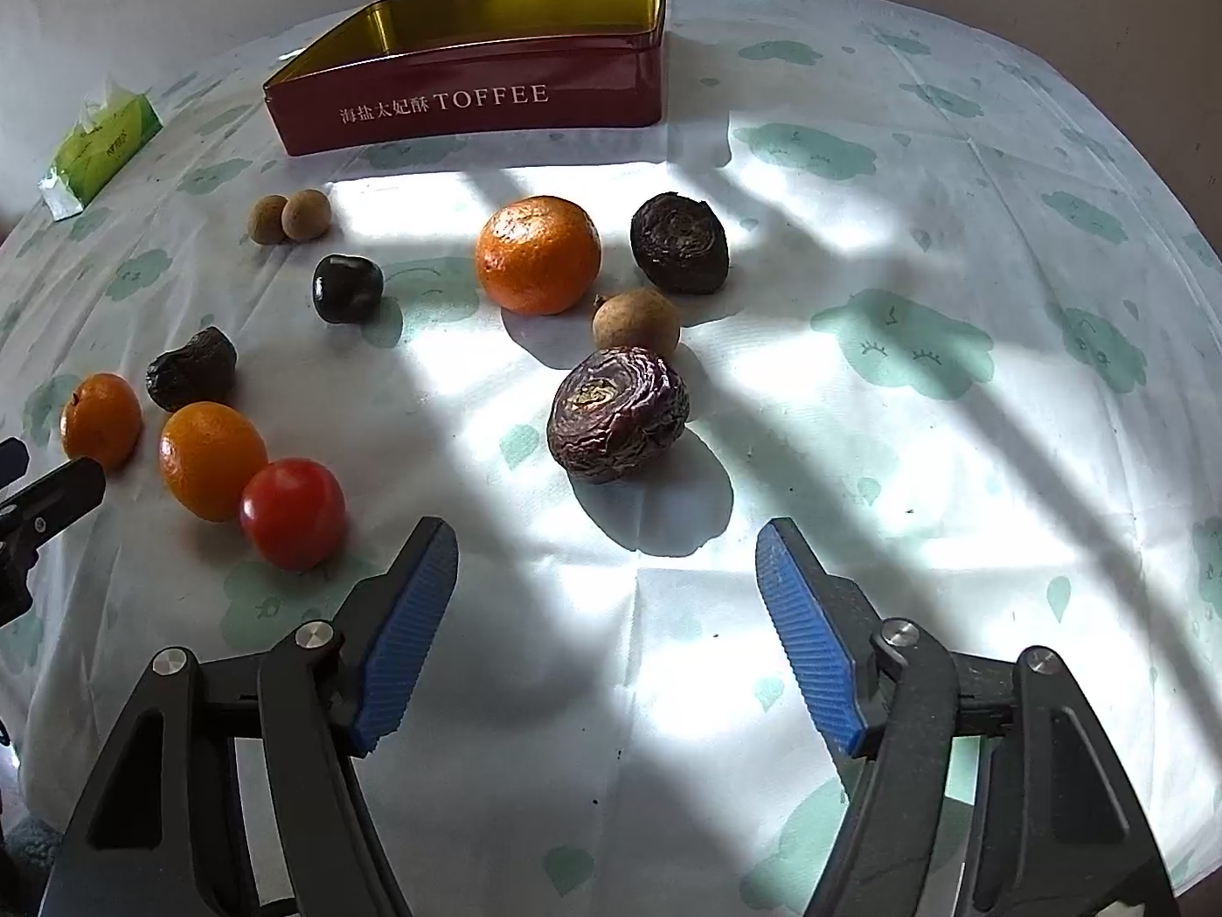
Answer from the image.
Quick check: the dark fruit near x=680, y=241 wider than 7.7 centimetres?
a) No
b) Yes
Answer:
a
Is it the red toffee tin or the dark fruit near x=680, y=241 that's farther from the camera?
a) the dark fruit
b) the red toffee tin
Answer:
b
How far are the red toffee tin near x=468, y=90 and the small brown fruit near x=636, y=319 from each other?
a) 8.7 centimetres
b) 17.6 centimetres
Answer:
b
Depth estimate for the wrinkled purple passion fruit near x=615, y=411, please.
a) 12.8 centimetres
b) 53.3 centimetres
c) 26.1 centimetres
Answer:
a
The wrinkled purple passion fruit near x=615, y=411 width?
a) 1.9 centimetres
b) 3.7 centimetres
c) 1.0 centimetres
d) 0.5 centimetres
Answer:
b
